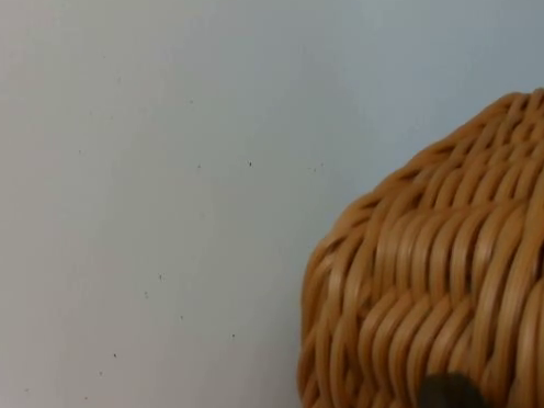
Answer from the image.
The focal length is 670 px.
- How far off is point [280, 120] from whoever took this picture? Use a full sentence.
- Relative to the camera, point [280, 120] sits at a depth of 0.332 m.
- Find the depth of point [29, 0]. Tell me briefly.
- Measured from the camera, point [29, 0] is 0.243 m away.
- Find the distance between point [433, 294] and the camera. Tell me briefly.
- The depth at point [433, 294] is 0.138 m.
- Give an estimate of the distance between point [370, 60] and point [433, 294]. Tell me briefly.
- Point [370, 60] and point [433, 294] are 0.267 m apart.
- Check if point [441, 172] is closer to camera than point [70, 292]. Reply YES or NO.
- YES
